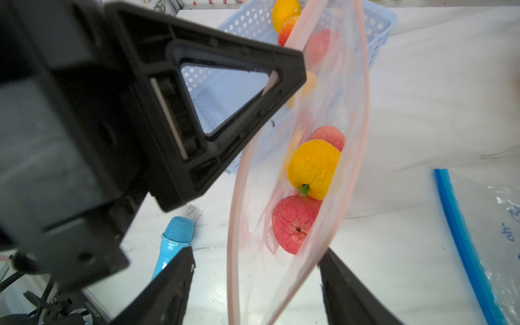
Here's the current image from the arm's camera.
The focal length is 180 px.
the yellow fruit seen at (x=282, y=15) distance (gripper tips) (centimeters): 42
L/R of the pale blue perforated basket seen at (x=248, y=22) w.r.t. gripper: left
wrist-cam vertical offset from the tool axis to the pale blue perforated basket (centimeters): 15 up
